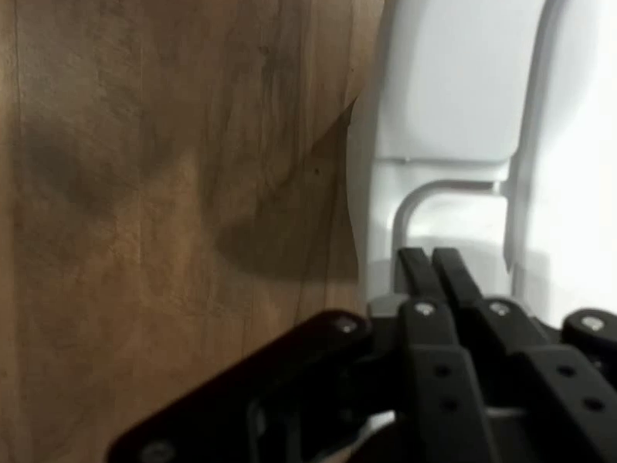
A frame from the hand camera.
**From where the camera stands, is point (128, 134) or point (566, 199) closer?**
Point (566, 199).

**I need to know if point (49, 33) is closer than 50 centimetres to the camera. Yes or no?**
No.

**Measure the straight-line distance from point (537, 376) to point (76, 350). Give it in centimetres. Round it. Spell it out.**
Eighty-one centimetres.

